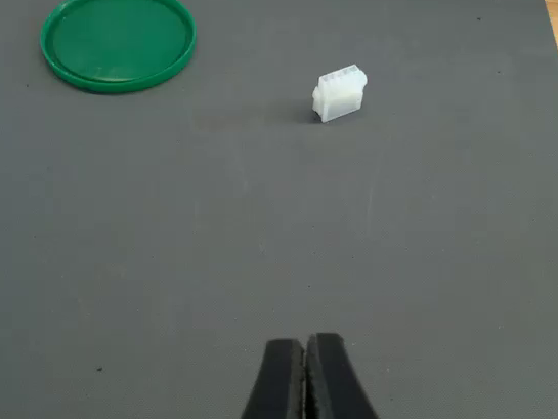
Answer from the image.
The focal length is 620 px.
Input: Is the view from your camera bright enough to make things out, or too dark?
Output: Bright enough
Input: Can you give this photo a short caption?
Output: A robot gripper points towards a small white plastic part and a round green lid on a grey surface.
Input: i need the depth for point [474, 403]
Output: 25.4 centimetres
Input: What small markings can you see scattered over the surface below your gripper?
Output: Small dark specks and faint scuffs
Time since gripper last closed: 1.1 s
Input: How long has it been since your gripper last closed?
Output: 1.1 s
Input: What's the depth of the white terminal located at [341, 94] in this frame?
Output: 33.3 centimetres
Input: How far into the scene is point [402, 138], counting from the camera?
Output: 33.6 centimetres
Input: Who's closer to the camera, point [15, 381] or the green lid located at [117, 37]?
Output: point [15, 381]
